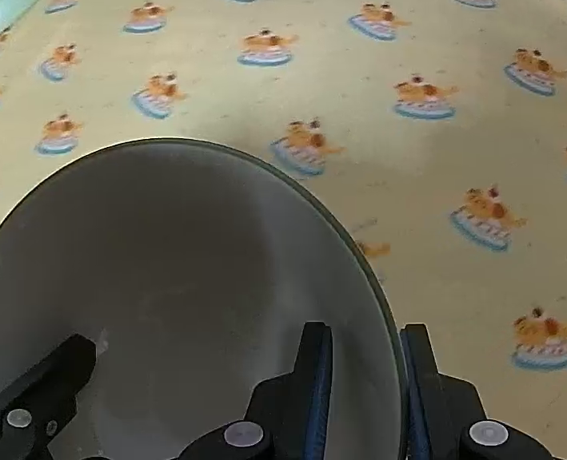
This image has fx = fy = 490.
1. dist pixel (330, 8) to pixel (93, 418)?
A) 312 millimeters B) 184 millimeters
A)
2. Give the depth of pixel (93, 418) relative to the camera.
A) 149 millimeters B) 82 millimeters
A)
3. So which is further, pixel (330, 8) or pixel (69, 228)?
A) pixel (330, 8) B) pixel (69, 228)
A)
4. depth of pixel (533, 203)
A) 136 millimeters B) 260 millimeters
B)
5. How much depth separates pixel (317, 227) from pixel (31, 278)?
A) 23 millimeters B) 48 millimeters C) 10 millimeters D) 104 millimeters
A)
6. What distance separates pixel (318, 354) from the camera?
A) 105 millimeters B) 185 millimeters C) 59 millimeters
A)
